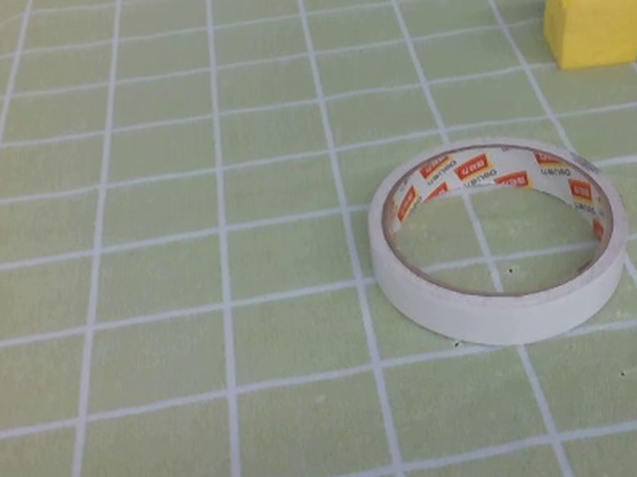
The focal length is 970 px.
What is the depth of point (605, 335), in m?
0.336
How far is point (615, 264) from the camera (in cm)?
34.0
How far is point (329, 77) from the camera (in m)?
0.479
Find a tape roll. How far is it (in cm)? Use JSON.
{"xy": [471, 316], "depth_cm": 33.2}
